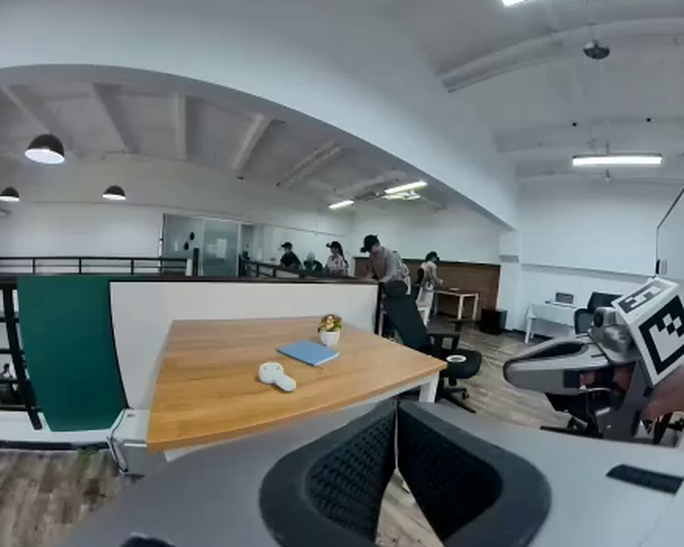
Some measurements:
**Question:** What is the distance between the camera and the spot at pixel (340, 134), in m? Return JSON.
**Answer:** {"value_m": 1.794}

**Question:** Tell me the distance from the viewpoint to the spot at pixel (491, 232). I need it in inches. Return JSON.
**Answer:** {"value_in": 174.6}

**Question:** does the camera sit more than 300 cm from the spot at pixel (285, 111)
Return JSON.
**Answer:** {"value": false}

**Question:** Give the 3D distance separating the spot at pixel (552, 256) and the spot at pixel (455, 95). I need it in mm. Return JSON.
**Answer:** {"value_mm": 3235}

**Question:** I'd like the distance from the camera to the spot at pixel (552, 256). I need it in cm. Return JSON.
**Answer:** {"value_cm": 323.1}

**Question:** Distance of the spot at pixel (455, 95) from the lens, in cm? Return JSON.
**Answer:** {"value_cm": 241.0}

